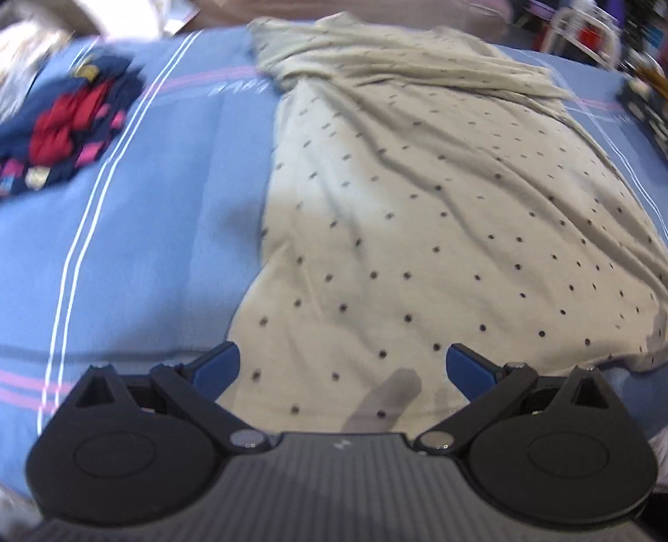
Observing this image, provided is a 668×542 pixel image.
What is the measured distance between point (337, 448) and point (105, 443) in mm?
51

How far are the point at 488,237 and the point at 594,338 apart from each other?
10.6 centimetres

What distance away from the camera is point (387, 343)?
174mm

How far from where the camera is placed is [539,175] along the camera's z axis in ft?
0.785

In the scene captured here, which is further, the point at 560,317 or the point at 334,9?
the point at 334,9

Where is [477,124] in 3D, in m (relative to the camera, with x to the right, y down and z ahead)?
(0.144, -0.149, 0.282)

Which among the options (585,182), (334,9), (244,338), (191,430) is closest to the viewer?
(191,430)

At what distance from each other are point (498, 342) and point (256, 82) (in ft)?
1.120

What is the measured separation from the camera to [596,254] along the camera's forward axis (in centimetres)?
20.7

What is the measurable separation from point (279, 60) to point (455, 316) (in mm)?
342

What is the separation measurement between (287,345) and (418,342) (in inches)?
2.84

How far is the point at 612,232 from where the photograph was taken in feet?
0.713

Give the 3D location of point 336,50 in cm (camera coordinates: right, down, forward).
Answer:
(0.2, -27.7, 34.0)

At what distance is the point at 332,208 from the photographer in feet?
0.720

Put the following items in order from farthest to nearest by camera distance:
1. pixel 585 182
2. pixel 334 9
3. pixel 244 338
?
pixel 334 9, pixel 585 182, pixel 244 338

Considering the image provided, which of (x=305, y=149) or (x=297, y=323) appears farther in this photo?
(x=305, y=149)

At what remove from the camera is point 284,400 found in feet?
0.520

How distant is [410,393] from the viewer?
0.519ft

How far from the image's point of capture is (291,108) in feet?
0.905

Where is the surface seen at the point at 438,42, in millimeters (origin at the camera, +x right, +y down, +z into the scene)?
(160, -355, 395)

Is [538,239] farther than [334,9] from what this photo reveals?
No

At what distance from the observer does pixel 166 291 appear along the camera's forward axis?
7.24 inches

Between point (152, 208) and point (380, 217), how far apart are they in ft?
0.558
